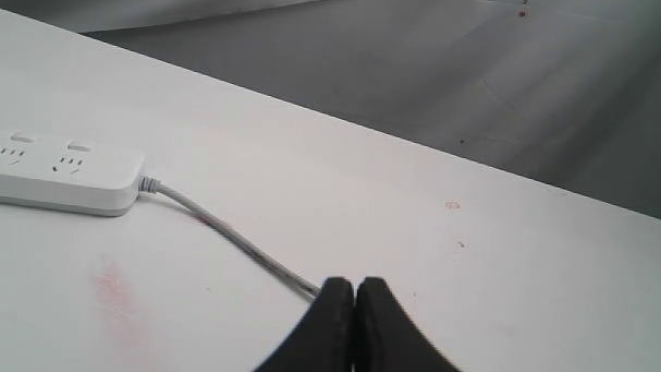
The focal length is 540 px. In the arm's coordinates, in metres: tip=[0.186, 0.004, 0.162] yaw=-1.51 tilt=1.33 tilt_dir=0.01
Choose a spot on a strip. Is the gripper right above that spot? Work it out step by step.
Strip: pixel (69, 176)
Spot straight below the gripper: below the picture
Gap right in the picture ≈ -0.175 m
Gap up in the picture ≈ 0.265 m
Picture right, in the arm's axes = (cos(yaw), sin(yaw)) = (cos(-1.51), sin(-1.51)) = (0.061, -0.998)
Picture up, in the arm's axes = (-sin(yaw), cos(yaw)) = (0.998, 0.061)
Move = gap right × picture right + gap up × picture up = -0.175 × (0.061, -0.998) + 0.265 × (0.998, 0.061) = (0.254, 0.191) m
Goal = tip + move = (0.186, 0.004) + (0.254, 0.191) = (0.440, 0.195) m
Distance to move = √(0.254² + 0.191²) = 0.318 m
Lined up (within 0.02 m)? 0.318 ≥ 0.02, so no
